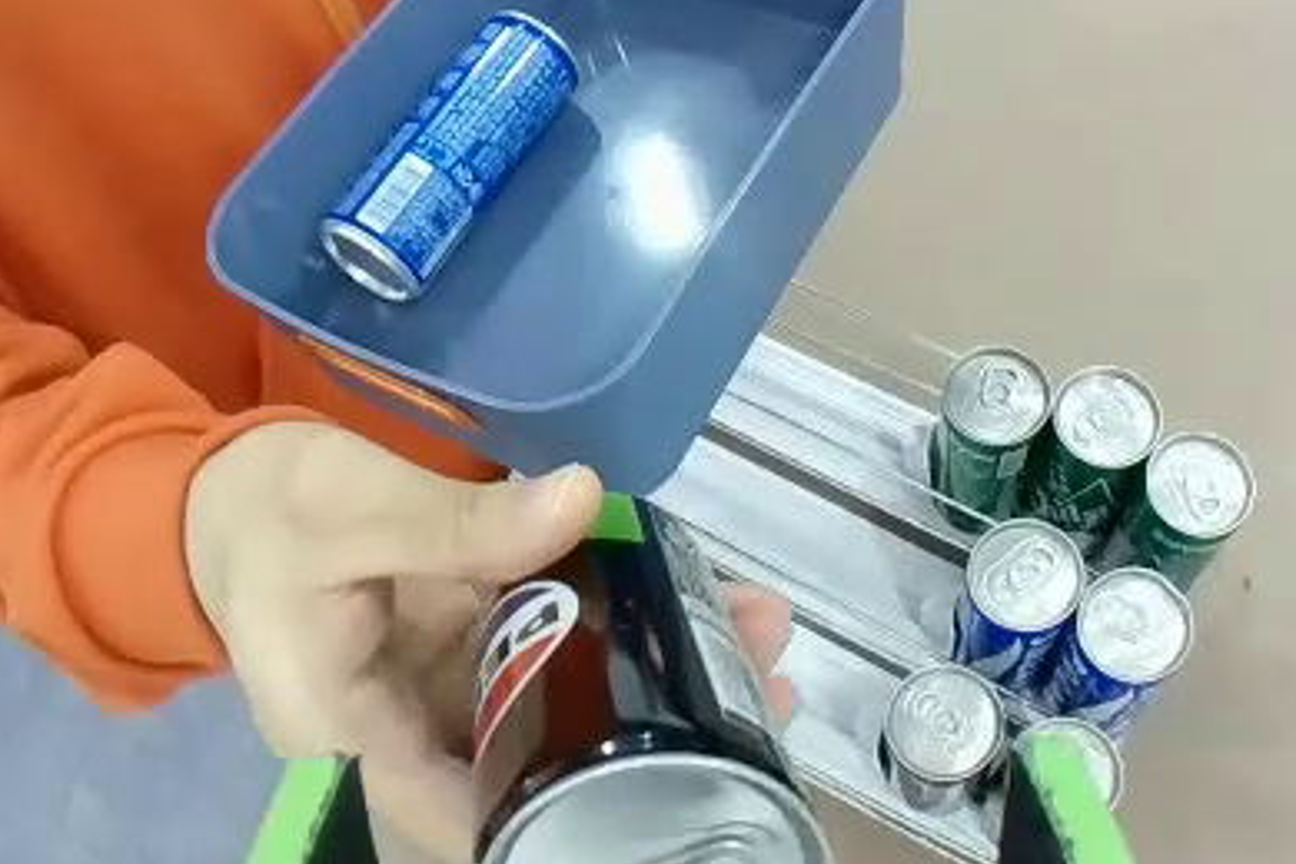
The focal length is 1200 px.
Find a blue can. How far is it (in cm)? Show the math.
Position in the image: (490, 104)
Endpoints: (356, 277), (549, 26)
Size in pixels = sqrt((549 - 356)**2 + (277 - 26)**2) = 317 px
Physical size ~ 13.8 cm
Depth = focal length * physical size / size in pixels = 1200 * 13.8 / 317 = 52.2 cm
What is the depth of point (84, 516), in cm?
34.5
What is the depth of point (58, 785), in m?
1.58
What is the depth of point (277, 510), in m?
0.31
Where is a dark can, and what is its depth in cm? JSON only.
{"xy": [1078, 476], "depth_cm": 53.9}
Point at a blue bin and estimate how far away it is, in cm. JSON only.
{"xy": [586, 327], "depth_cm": 49.3}
